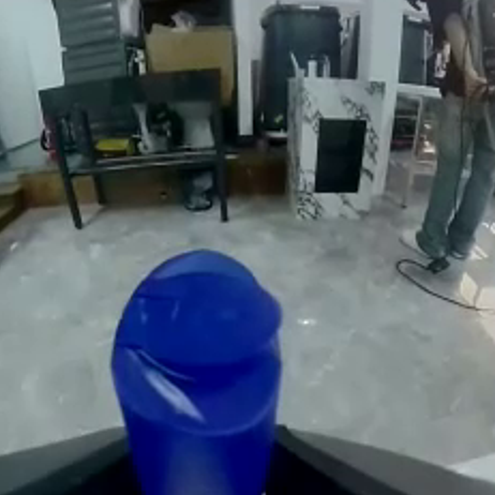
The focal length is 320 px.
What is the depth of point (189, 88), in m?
1.54
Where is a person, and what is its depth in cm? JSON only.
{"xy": [470, 103], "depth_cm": 110.4}
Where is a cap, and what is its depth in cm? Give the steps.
Position in the image: (198, 371)
Opposite edges: (116, 388), (277, 388)
Apparent size = 277 − 116 = 161 px
True size ≈ 3.5 cm
Distance = focal length × true size ÷ apparent size = 320 × 3.5 ÷ 161 = 7.0 cm
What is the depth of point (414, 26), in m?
1.84
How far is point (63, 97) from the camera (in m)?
1.55
